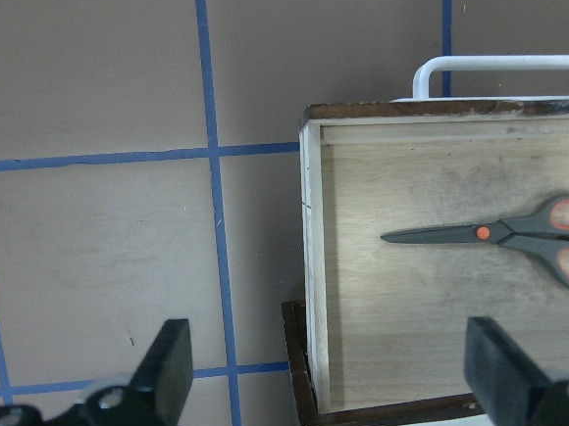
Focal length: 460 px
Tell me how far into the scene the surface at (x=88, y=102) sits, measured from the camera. 44.8 cm.
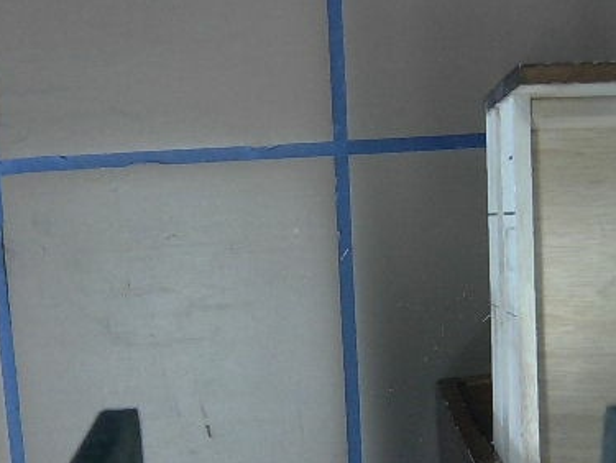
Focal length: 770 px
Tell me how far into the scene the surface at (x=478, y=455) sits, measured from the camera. 39.5 cm.
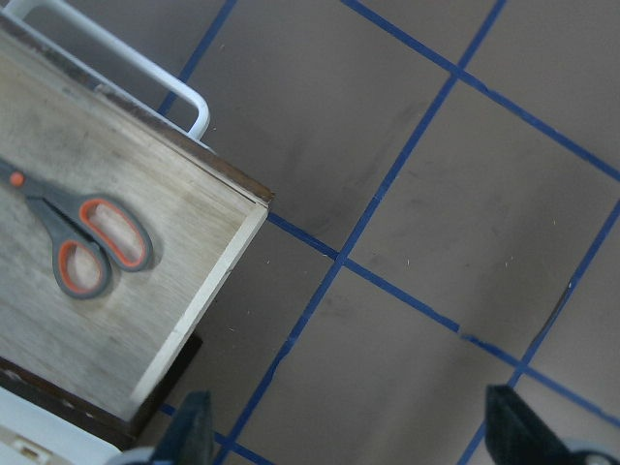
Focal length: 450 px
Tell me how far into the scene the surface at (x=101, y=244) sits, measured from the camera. 35.2 cm.
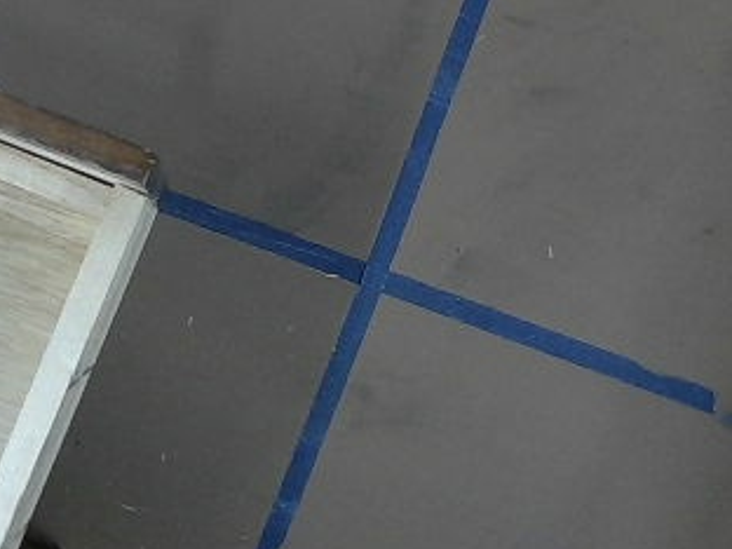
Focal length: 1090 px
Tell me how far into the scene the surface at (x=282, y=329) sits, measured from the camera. 45.9 cm.
